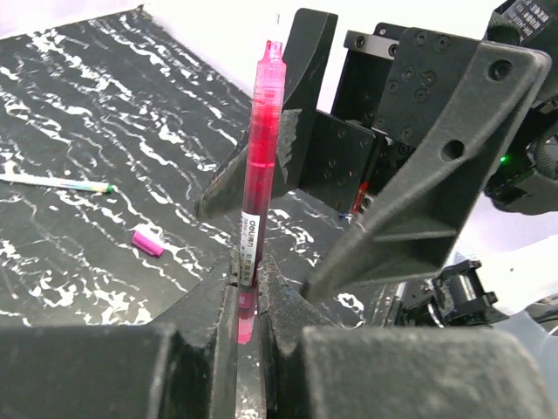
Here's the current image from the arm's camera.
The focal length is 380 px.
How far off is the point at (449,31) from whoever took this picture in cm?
approximately 61.1 cm
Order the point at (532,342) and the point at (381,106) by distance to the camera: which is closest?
the point at (381,106)
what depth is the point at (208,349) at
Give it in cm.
approximately 4.3 cm
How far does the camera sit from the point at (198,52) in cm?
approximately 77.7 cm
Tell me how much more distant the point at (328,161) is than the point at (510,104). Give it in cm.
approximately 7.8 cm
